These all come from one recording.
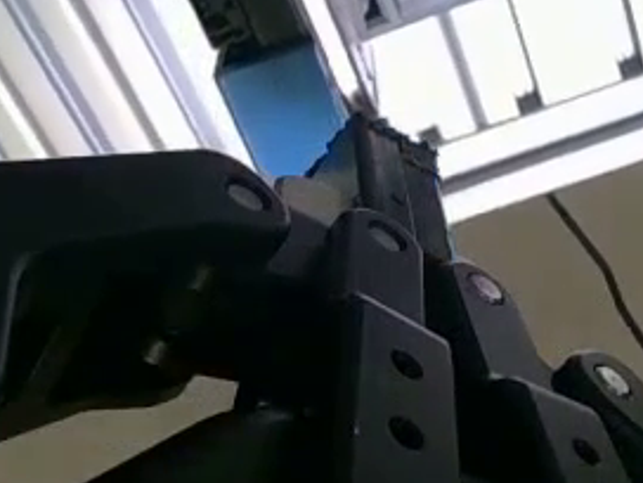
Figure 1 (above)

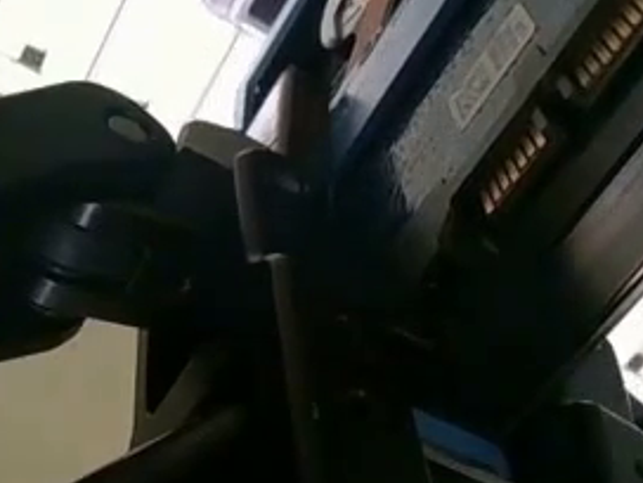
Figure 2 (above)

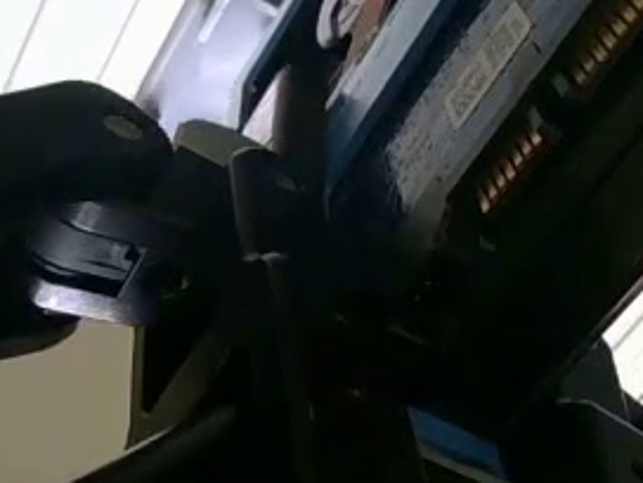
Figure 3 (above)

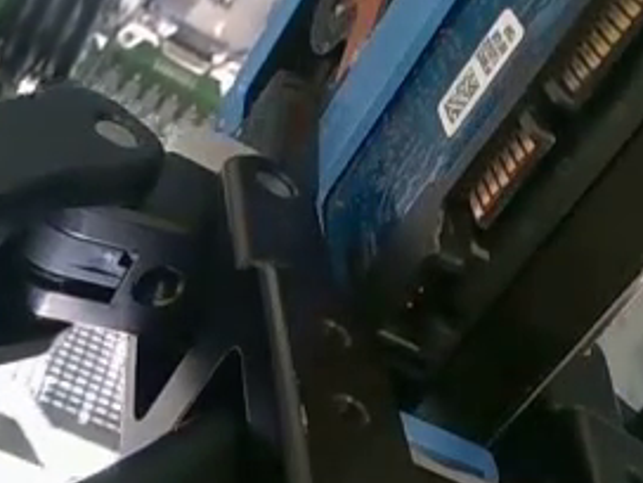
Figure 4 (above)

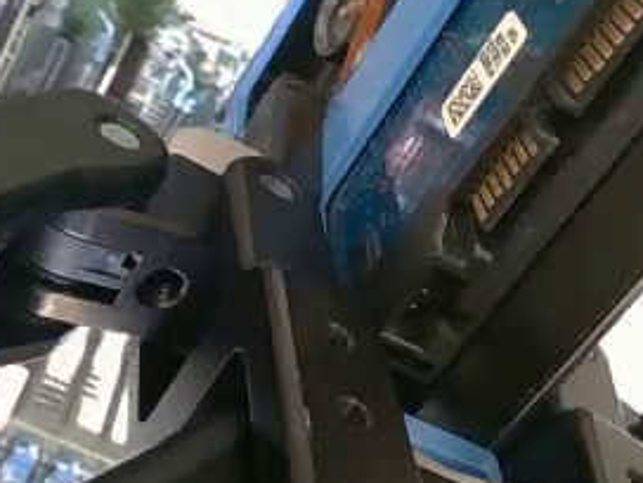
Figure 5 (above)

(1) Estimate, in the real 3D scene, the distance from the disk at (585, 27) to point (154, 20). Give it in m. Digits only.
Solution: 0.370
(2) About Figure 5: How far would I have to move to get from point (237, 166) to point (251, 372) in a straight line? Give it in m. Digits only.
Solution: 0.034
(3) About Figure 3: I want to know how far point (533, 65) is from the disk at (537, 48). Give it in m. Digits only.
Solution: 0.002
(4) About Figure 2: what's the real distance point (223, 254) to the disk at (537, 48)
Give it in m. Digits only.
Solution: 0.041
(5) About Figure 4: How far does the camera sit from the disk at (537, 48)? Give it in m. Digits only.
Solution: 0.094
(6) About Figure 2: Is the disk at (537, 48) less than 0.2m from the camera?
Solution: Yep.
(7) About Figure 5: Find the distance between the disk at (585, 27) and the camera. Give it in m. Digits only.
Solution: 0.092
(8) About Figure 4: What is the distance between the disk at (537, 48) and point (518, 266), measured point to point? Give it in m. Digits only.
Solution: 0.023
